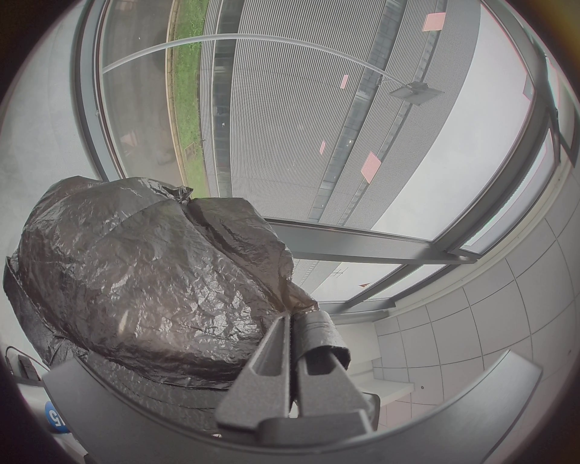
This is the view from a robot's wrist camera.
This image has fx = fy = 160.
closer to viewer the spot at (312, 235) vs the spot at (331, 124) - The spot at (331, 124)
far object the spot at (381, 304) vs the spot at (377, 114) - The spot at (381, 304)
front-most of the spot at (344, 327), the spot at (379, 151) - The spot at (379, 151)
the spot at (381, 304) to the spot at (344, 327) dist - 28 in
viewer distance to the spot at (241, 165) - 21 in
